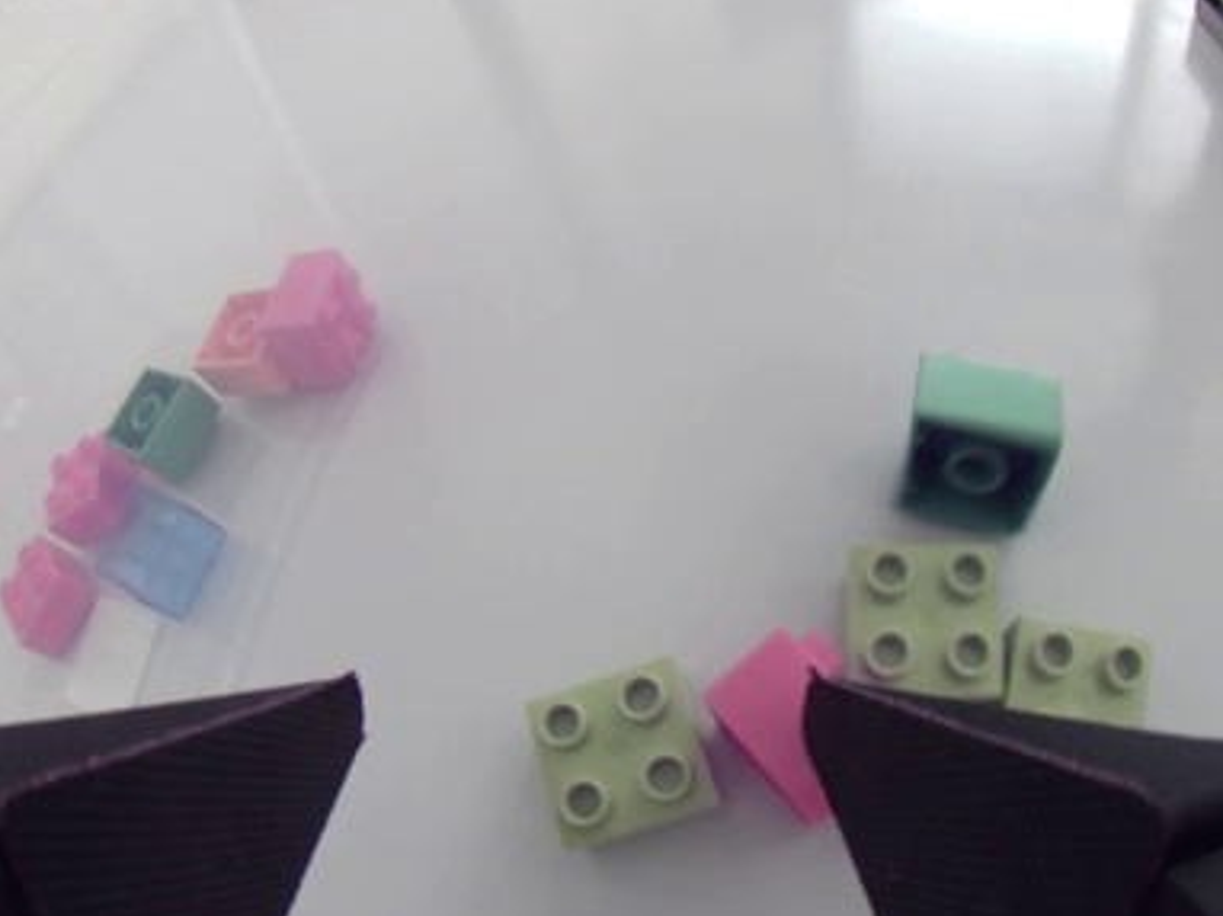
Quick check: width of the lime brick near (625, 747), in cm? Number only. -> 3.1
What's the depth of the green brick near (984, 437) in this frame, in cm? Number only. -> 12.4
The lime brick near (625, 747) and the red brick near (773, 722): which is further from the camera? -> lime brick
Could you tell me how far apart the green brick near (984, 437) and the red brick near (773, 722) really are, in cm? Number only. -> 6.9
